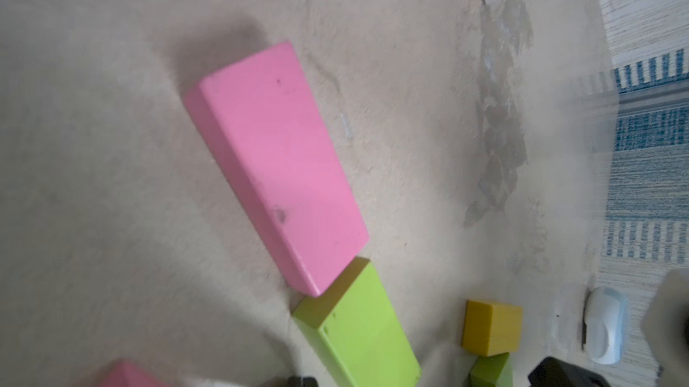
Prompt: Give me the width of the pink block at (251,108), please.
Options: 3 cm | 1 cm
Response: 3 cm

Prompt: Which one's nearer, the yellow block at (492,330) or the pink block at (251,108)?
Options: the pink block | the yellow block
Response: the pink block

